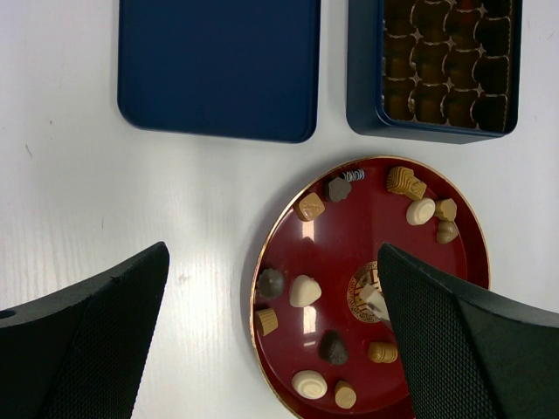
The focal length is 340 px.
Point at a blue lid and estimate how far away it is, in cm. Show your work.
Location: (212, 67)
Edges: (119, 66), (317, 71)
Size in pixels = √((317 − 119)² + (71 − 66)²) = 198 px
Physical size ≈ 19.1 cm
Depth = focal length × physical size ÷ size in pixels = 340 × 19.1 ÷ 198 = 32.8 cm
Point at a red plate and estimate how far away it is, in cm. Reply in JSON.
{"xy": [333, 249], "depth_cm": 36.9}
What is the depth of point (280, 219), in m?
0.326
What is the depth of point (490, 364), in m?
0.073
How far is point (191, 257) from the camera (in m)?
0.325
